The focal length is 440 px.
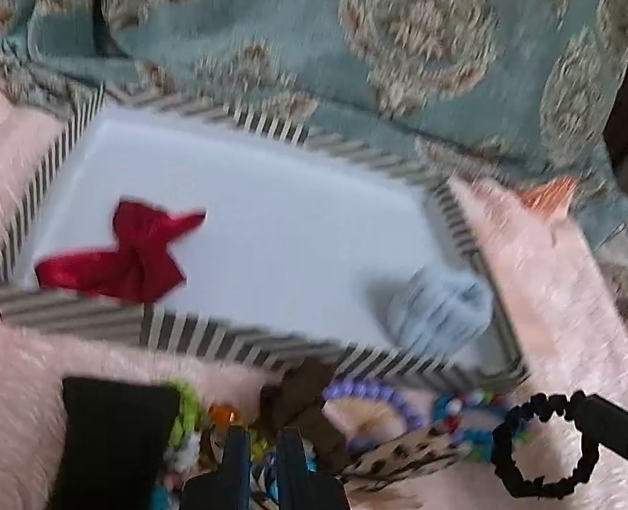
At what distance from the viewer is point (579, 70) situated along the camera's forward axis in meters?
0.549

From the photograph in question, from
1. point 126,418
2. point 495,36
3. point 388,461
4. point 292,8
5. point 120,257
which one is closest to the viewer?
point 126,418

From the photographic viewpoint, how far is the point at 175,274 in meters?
0.213

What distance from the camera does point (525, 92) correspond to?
0.510m

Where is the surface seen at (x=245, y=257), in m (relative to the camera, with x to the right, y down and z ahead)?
(-0.045, 0.001, 0.283)

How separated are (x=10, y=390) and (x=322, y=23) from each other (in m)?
0.449

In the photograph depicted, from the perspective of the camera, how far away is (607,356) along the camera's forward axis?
41.1 centimetres

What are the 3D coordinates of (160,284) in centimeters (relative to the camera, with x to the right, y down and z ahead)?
(-7.6, 1.3, 20.9)

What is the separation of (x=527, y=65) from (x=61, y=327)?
580mm

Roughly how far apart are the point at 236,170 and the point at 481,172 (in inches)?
12.58

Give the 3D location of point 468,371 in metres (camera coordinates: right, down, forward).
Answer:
(0.096, 0.067, 0.248)

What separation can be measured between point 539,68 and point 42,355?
62.0cm

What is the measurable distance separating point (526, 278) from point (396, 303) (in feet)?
0.797

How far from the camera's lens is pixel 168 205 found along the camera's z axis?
0.947ft

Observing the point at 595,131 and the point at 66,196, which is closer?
the point at 66,196

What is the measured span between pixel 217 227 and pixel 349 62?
0.281 m

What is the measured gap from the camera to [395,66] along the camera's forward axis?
0.481m

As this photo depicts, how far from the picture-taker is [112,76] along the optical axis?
37.9 cm

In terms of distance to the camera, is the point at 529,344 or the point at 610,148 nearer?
the point at 529,344

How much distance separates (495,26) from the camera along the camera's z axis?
471 millimetres

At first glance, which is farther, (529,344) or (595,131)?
(595,131)

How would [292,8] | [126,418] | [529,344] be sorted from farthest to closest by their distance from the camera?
[292,8] → [529,344] → [126,418]

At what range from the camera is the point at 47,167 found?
0.231m
